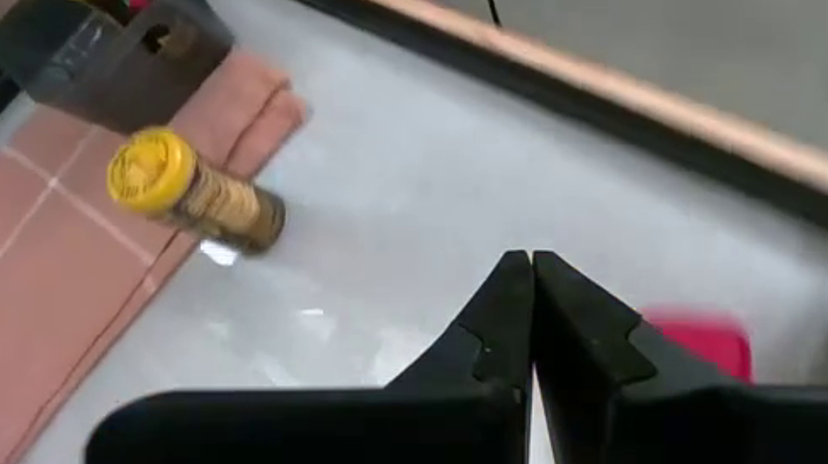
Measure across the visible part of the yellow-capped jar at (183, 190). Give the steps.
Physical size ≈ 11.3 cm
Edges: (117, 150), (271, 244)
Apparent size = √((271 − 117)² + (244 − 150)²) = 180 px
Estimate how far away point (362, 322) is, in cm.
35.5
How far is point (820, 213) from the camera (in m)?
0.302
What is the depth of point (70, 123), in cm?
49.1
